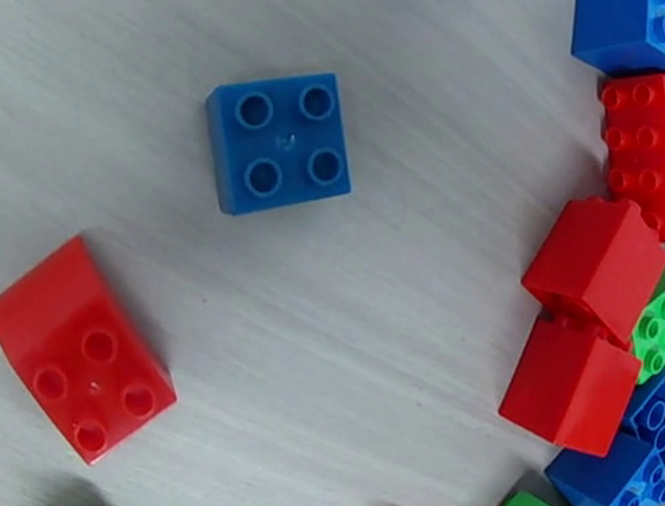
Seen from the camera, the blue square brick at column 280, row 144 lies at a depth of 140 millimetres.
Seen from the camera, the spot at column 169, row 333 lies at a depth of 151 millimetres.
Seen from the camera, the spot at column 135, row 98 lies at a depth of 142 millimetres.
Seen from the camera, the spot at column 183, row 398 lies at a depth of 154 millimetres.
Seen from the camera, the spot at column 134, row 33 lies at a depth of 140 millimetres.
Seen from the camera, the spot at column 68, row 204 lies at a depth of 138 millimetres.
